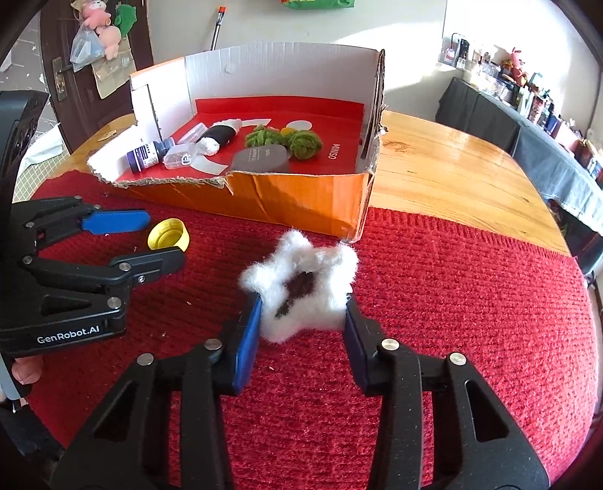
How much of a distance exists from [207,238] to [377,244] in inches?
4.69

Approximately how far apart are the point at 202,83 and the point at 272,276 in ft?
1.073

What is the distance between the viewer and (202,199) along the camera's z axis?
145mm

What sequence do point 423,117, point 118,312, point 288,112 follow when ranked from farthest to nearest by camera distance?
point 423,117
point 288,112
point 118,312

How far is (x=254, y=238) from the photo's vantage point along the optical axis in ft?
0.515

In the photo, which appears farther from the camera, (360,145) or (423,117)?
(423,117)

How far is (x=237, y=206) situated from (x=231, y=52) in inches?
10.25

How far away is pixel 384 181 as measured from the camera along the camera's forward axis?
0.681 feet

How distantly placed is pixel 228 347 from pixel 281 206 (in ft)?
0.279

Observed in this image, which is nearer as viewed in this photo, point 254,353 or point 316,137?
point 254,353

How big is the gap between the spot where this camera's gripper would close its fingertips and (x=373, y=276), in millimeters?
47

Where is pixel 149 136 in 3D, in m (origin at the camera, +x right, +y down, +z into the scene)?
(-0.205, -0.141, 0.245)

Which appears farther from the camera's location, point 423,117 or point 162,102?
point 423,117

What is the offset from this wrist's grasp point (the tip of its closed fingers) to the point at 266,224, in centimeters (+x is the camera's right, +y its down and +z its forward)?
(-2.5, -4.8, 3.6)

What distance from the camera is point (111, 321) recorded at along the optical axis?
2.89 inches

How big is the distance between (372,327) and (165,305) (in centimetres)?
12.0

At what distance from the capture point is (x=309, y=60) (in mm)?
228

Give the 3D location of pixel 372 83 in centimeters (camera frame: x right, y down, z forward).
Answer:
(8.9, -19.0, 22.6)

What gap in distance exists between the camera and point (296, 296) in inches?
4.65

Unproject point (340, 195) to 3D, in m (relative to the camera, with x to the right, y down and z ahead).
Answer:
(0.021, -0.024, 0.120)

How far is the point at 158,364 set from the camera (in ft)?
0.202

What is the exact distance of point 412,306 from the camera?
0.124 m

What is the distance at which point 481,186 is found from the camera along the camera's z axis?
8.54 inches

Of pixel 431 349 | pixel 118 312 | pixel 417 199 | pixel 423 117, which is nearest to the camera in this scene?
pixel 118 312

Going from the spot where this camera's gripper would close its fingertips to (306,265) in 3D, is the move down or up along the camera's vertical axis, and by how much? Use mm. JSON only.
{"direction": "up", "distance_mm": 23}

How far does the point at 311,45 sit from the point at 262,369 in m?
0.328

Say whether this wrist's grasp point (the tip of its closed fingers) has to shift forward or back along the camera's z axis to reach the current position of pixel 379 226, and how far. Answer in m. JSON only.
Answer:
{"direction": "forward", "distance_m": 0.035}
